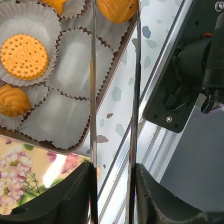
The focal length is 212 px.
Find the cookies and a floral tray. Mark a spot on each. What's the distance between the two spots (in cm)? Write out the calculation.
Cookies: pixel (24, 56), depth ≈ 22.3 cm
Floral tray: pixel (7, 178), depth ≈ 26.2 cm
Difference in the image plane ≈ 14.5 cm
Depth difference = 26.2 - 22.3 = 3.9 cm
Distance = √(difference in the image plane² + depth difference²) = √(14.5² + 3.9²) = 15.0 cm
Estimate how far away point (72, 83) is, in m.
0.254
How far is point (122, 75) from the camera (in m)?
0.285
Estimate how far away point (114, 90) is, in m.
0.286
